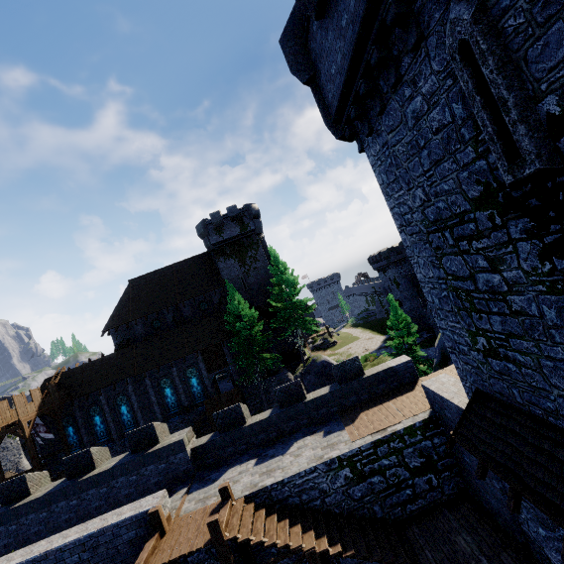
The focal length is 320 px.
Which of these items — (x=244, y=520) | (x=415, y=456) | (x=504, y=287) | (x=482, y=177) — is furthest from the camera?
(x=415, y=456)

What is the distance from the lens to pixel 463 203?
587cm

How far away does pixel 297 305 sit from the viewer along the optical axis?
33338mm

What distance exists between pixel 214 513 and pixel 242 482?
1754 mm

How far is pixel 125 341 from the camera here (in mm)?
39109

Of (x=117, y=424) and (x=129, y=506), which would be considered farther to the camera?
(x=117, y=424)

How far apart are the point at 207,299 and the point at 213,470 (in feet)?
87.2

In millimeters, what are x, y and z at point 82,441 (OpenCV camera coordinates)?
(-21323, 17048, 35537)

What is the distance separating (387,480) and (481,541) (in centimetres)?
293

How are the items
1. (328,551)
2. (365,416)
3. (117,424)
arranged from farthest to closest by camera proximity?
(117,424) > (365,416) > (328,551)

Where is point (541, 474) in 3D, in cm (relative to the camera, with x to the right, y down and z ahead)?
(483, 356, 588)

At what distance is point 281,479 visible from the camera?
11367 mm

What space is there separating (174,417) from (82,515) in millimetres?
22079

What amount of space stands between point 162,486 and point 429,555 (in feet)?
35.2

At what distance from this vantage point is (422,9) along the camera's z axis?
16.3ft

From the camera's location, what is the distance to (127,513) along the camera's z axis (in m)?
11.0

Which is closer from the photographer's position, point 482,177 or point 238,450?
point 482,177

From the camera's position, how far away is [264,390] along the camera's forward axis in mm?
35408

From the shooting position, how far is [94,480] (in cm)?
1437

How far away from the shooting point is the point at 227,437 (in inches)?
582

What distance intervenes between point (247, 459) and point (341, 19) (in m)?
15.5

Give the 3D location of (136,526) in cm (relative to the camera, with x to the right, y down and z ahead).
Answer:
(-470, 790, 1077)

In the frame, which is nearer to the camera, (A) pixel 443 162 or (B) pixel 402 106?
(A) pixel 443 162
